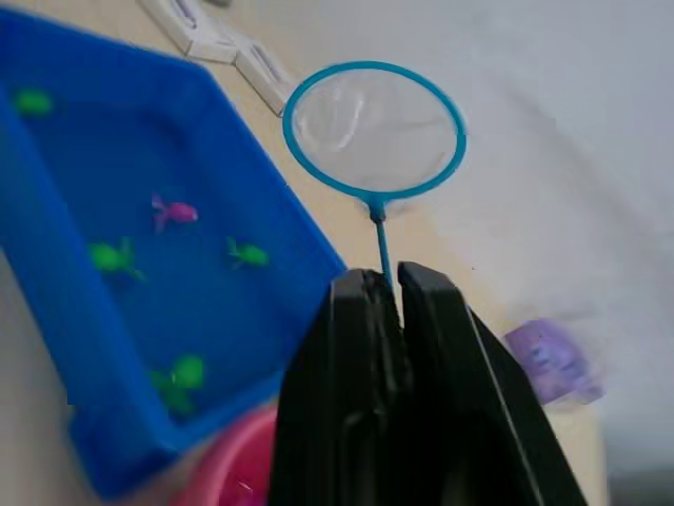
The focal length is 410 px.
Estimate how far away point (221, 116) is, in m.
0.35
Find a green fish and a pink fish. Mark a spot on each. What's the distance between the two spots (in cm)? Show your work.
Green fish: pixel (249, 253), depth ≈ 34.6 cm
Pink fish: pixel (176, 211), depth ≈ 32.2 cm
Gap across the image ≈ 6.2 cm
Depth gap = 34.6 − 32.2 = 2.4 cm
Total distance = √(gap across the image² + depth gap²) = √(6.2² + 2.4²) = 6.6 cm
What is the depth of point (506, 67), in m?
0.65
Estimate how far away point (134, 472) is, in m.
0.20
